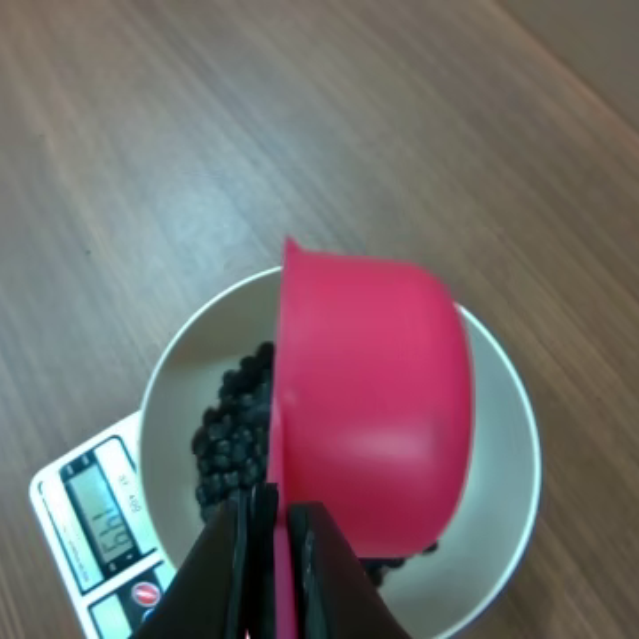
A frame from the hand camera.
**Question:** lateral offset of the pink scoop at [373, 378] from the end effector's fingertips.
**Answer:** Should be 2.3 cm right.

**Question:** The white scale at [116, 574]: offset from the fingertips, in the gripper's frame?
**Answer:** Move 8.5 cm left, 17.9 cm down and 14.8 cm forward.

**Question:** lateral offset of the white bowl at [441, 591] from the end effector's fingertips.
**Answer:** Should be 7.0 cm right.

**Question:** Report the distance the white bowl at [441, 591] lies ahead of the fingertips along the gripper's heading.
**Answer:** I'd say 10.0 cm.

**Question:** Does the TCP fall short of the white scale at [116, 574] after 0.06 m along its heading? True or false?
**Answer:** true

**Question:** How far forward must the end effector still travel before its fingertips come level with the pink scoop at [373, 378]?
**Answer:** About 4.3 cm, forward only.

